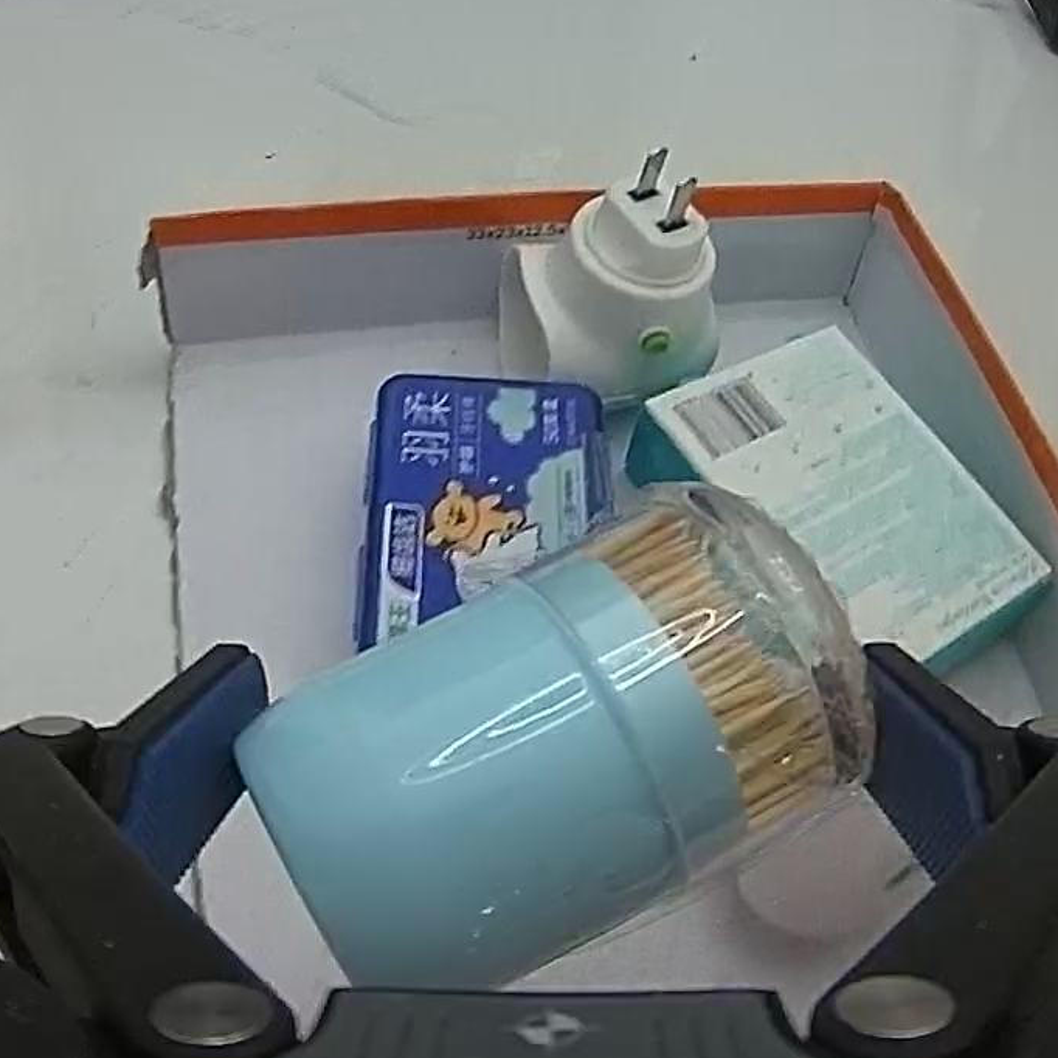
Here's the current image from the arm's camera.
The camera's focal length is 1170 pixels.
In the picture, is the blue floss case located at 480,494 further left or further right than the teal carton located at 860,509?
left
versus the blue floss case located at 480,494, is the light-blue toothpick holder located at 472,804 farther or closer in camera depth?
closer
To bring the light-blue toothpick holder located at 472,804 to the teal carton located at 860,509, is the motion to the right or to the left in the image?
right
